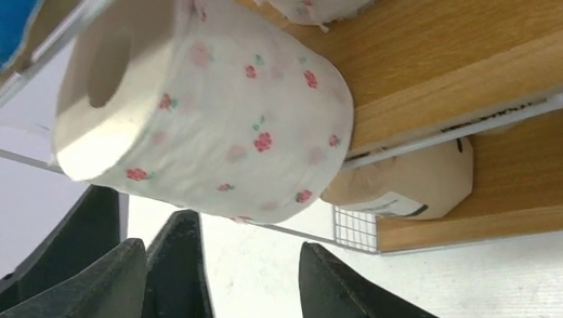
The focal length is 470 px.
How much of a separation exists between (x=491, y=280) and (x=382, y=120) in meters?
0.261

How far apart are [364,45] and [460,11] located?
0.051 m

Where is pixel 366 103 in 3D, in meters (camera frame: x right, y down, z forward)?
(0.043, -0.028, 0.251)

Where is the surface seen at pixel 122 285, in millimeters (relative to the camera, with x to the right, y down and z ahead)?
(-39, 31, 109)

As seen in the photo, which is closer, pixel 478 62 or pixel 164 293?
pixel 164 293

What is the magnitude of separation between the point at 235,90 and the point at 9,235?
0.718 metres

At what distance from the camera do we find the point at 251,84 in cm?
20.1

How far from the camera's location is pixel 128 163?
18.5 centimetres

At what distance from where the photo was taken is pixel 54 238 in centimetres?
25.3

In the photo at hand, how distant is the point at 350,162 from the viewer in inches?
10.32

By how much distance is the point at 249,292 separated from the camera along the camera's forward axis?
61.4cm

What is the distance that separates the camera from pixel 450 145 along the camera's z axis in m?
0.413

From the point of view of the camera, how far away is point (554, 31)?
0.650 ft

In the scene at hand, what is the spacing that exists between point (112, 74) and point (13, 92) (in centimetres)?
4.9

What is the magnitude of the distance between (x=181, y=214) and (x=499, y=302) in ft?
1.088

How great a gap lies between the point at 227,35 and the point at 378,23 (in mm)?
99

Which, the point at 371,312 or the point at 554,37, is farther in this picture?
the point at 554,37

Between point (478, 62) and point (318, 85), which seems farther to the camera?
point (318, 85)

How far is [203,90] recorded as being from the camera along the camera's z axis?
18.4 centimetres

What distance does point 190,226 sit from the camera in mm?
202

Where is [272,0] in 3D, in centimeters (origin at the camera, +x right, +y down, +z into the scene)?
(-0.6, -8.6, 26.2)

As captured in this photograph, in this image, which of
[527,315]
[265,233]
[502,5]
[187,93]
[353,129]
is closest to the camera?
[187,93]

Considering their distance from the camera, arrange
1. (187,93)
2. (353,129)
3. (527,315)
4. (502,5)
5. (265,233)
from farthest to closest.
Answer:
(265,233)
(527,315)
(353,129)
(502,5)
(187,93)
